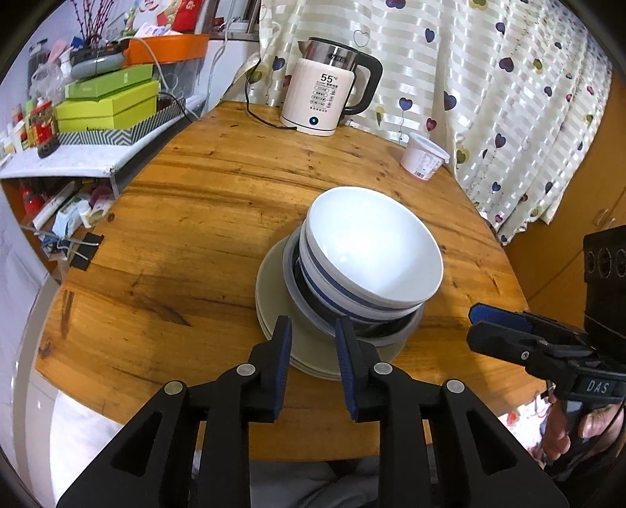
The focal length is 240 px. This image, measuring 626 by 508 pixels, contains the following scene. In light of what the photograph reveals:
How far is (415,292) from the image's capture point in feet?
0.515

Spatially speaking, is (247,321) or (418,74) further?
(418,74)

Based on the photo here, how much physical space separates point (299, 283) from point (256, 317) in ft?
0.221

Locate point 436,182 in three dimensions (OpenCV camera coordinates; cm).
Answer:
(34.2, -21.7, 56.7)

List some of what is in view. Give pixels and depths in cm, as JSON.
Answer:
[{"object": "wooden table", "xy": [188, 219], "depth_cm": 25.8}, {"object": "white bowls", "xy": [372, 250], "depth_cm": 20.1}]

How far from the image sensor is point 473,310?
0.162 m

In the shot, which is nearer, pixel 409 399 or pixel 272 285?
pixel 409 399

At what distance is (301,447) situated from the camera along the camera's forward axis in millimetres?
149

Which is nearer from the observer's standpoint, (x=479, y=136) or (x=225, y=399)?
(x=225, y=399)

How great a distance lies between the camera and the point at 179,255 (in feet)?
0.740

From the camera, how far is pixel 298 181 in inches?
14.30

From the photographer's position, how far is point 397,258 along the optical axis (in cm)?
19.4

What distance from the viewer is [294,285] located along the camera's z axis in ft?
0.545

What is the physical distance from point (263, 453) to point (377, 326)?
0.441 ft

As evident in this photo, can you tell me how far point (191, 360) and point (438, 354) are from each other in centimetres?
25.8

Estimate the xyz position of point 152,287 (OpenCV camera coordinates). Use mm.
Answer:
(-154, 25, 195)

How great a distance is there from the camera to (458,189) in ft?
2.008

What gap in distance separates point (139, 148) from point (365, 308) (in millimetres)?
492
